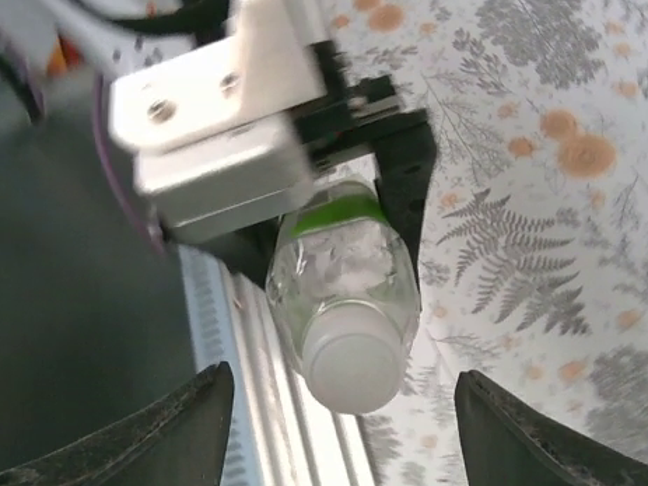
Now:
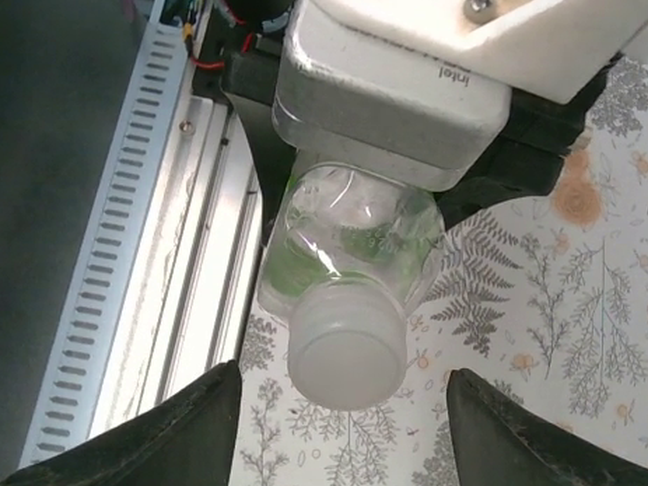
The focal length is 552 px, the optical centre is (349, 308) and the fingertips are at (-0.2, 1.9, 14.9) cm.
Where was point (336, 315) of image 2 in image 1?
[321, 334]
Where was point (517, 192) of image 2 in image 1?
[421, 169]
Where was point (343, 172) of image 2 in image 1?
[291, 246]
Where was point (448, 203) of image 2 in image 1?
[397, 213]
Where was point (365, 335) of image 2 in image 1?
[348, 336]
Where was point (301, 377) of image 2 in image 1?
[321, 395]
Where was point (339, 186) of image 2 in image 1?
[293, 256]
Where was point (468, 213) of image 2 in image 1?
[423, 212]
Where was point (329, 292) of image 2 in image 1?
[316, 323]
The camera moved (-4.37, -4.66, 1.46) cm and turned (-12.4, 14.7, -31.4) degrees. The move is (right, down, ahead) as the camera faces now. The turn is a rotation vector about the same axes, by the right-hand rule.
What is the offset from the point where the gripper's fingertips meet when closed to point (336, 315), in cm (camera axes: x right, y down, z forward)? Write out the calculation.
In image 1: (321, 334)
Lens distortion: small
Corrected for the turn = (321, 334) rotated by (12.4, -14.7, 31.4) degrees = (202, 158)
Shift in y = 158 - 315 = -157 px
Pixels from centre = 158 - 308 = -150 px
Depth = (focal length * move down - pixels from centre * move ahead) / shift = (552 * (-4.66) - (-150) * 1.46) / (-157) = (-2572.32 - (-219)) / (-157) = -2353.32 / (-157) = 15.0 cm
Right of the camera = (x - centre x) * depth / focal length = (336 - 349) * 15.0 / 552 = -0.4 cm
Down from the camera = (y - centre y) * depth / focal length = (315 - 308) * 15.0 / 552 = 0.2 cm
From the fingertips = (right, down, depth) - fingertips = (-0.4, 0.2, 15.0) - (-0.2, 1.9, 14.9) = (-0.2, -1.7, 0.1) cm
Is that point where the fingertips would close? maybe
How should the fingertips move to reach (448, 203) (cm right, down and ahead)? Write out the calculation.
In image 1: (397, 213)
Lens distortion: small
Corrected for the turn = (397, 213) rotated by (12.4, -14.7, 31.4) degrees = (339, 92)
Shift in y = 92 - 203 = -111 px
Pixels from centre = 92 - 308 = -216 px
Depth = (focal length * move down - pixels from centre * move ahead) / shift = (552 * (-4.66) - (-216) * 1.46) / (-111) = (-2572.32 - (-315.36)) / (-111) = -2256.96 / (-111) = 20.3 cm
Right of the camera = (x - centre x) * depth / focal length = (448 - 349) * 20.3 / 552 = 3.6 cm
Down from the camera = (y - centre y) * depth / focal length = (203 - 308) * 20.3 / 552 = -3.9 cm
From the fingertips = (right, down, depth) - fingertips = (3.6, -3.9, 20.3) - (-0.2, 1.9, 14.9) = (3.8, -5.8, 5.4) cm
Is that point where the fingertips would close? no
